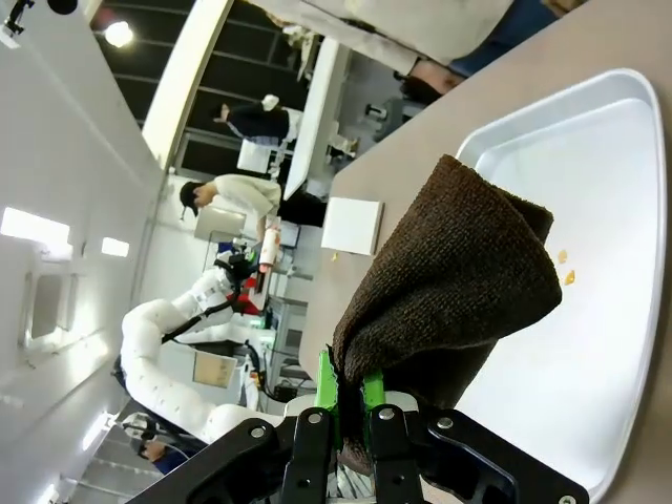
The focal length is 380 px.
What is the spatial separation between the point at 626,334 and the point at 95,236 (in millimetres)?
4000

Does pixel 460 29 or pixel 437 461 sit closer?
pixel 437 461

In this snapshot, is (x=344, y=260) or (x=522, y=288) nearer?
(x=522, y=288)

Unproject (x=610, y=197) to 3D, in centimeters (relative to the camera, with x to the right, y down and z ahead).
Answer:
(22.4, -4.9, 25.5)

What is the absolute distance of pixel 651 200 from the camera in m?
0.214

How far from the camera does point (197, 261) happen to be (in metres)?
5.660

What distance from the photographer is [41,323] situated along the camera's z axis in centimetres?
229.4

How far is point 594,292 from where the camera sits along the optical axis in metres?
0.257

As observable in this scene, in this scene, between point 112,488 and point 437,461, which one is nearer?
point 437,461

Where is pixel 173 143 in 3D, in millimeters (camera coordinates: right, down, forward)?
(-2461, -1747, 5305)

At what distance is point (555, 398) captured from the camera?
268 millimetres

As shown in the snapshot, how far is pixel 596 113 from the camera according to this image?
0.275 m

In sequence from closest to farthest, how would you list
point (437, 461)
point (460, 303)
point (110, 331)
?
1. point (437, 461)
2. point (460, 303)
3. point (110, 331)

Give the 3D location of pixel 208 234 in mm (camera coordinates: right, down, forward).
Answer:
(-1989, -371, 5768)

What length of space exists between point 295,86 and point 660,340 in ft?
20.405

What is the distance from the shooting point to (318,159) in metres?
1.921

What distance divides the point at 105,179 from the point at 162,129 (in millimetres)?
2257

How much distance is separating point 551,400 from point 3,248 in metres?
2.607

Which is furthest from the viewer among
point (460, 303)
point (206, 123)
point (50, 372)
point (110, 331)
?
point (206, 123)

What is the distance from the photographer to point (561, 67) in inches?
12.77

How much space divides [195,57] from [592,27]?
20.147 feet

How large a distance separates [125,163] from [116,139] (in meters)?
0.489

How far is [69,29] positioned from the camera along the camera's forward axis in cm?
173.4
